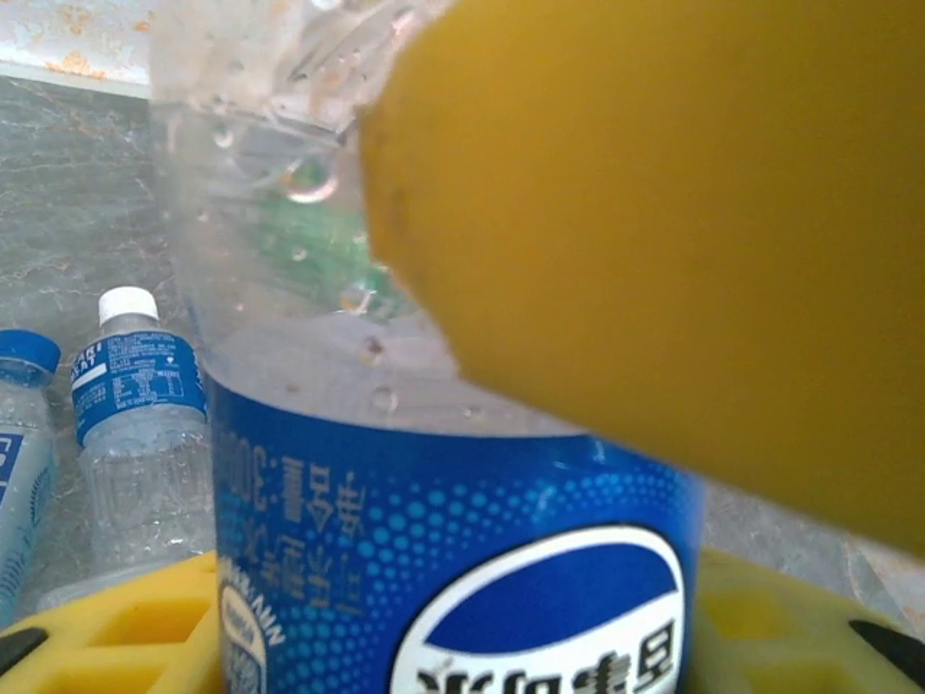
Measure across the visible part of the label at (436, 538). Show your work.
Actual size ≈ 4.9 cm
Edge pixels: (218, 538), (697, 538)
Size in the image = 697 − 218 = 479 px
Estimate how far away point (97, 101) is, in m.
0.456
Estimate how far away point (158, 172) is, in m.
0.444
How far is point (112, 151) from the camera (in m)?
0.435
